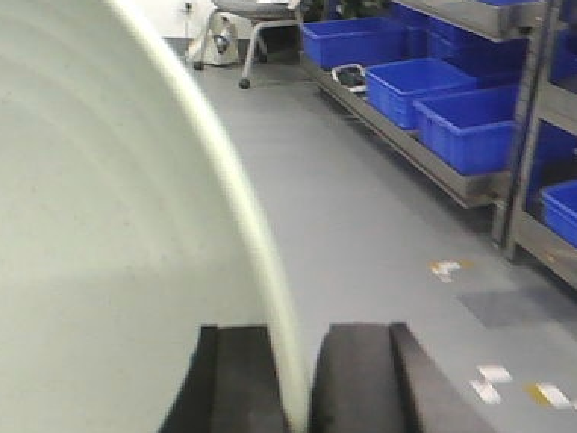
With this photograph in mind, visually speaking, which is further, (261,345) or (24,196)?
(24,196)

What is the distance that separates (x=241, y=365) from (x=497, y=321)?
79.89 inches

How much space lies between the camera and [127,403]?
0.486 ft

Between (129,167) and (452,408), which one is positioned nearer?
(452,408)

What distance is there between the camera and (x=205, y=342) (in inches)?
4.15

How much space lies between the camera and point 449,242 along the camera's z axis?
2437mm

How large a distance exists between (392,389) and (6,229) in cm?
9.6

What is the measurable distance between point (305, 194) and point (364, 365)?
2.667 meters

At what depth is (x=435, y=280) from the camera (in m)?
2.228

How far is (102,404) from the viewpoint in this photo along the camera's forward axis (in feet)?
0.496

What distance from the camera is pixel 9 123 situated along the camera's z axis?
0.503 ft

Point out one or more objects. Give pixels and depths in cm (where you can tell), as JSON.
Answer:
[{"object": "steel shelving", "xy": [545, 61]}, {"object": "green plate", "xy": [18, 229], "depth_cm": 15.8}]

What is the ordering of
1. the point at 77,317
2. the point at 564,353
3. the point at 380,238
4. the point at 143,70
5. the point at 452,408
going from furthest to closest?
the point at 380,238 → the point at 564,353 → the point at 77,317 → the point at 143,70 → the point at 452,408

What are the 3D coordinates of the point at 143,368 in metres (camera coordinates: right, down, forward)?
(-0.027, 0.029, 0.145)

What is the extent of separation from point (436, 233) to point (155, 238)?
240.6 cm

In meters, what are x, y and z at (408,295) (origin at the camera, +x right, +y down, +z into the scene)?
(0.335, 0.222, 2.123)

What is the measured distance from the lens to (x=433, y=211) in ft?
8.685

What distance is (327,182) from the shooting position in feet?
9.380
